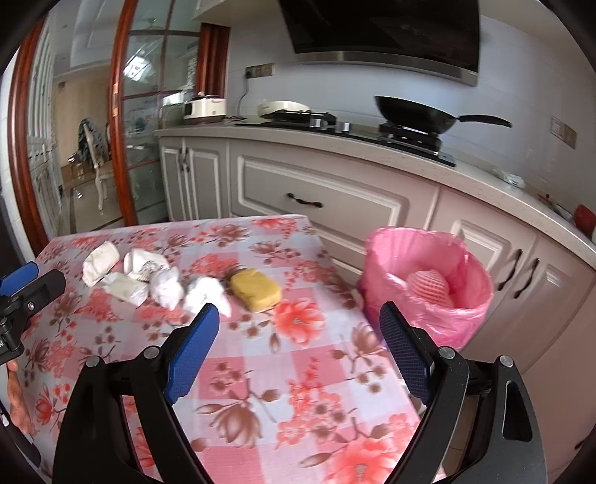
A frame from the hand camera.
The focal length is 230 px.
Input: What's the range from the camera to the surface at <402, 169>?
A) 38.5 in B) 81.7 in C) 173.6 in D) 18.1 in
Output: D
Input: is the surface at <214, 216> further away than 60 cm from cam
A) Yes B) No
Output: A
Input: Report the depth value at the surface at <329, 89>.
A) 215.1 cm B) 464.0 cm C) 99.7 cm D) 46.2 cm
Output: C
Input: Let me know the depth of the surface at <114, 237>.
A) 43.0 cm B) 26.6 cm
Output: A
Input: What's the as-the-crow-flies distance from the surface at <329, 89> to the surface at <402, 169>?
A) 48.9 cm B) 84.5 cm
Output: B
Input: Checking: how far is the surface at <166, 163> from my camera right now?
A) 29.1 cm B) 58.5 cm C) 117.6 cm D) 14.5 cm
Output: C
